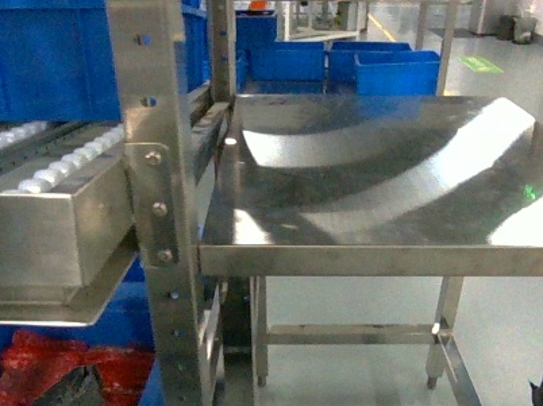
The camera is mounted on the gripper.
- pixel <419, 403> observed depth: 138 cm.
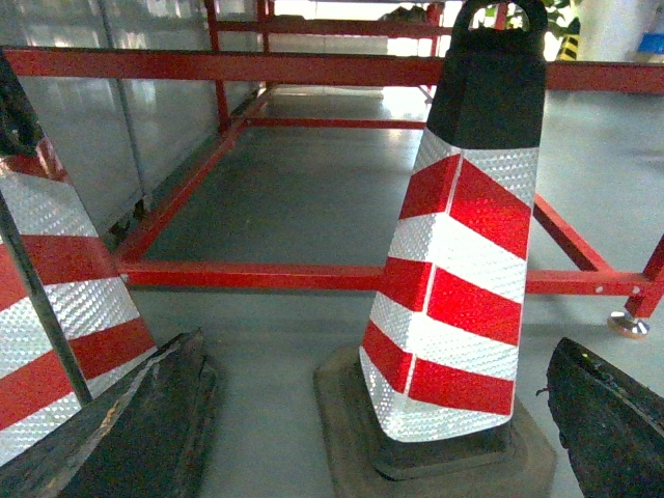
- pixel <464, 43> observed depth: 43 cm.
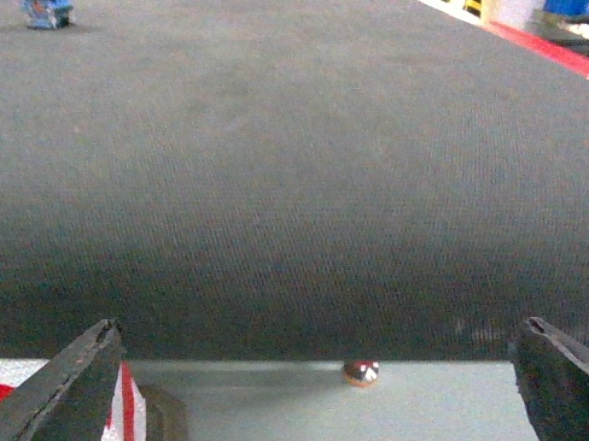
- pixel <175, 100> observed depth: 27 cm.
